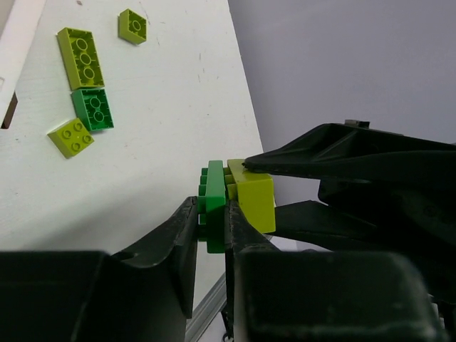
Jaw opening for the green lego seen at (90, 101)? 3.7cm
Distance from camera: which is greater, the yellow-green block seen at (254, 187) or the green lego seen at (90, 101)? The green lego
